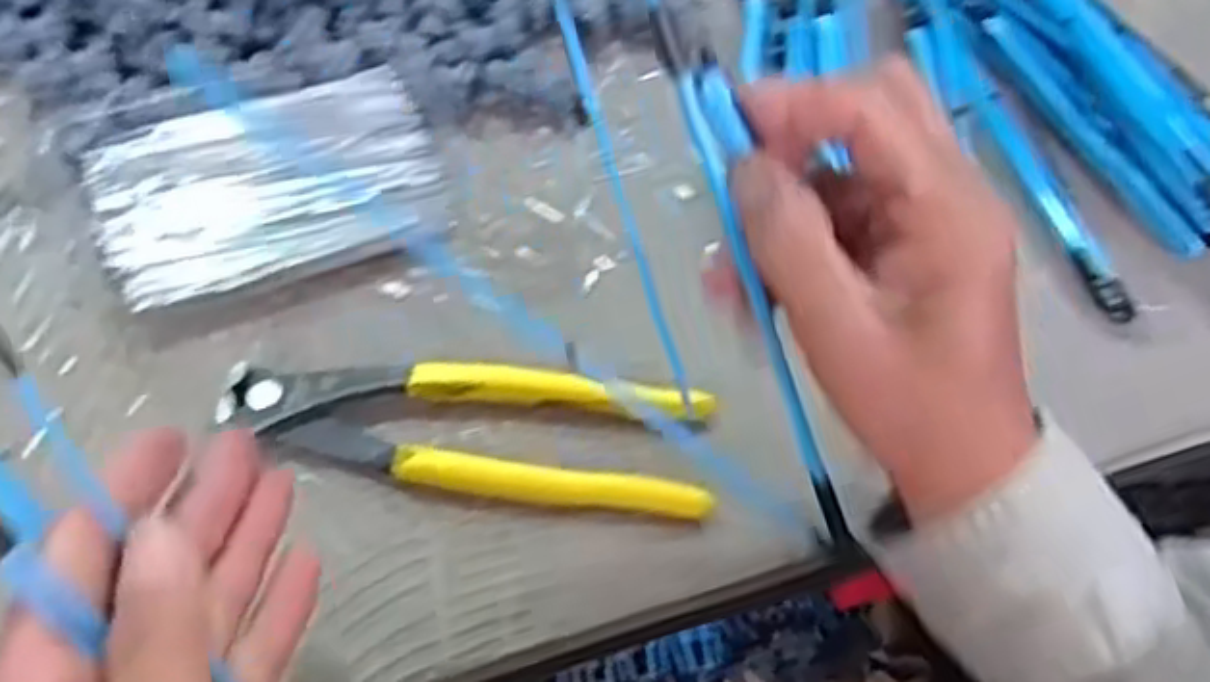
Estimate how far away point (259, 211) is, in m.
0.45
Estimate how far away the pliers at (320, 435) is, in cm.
40.4
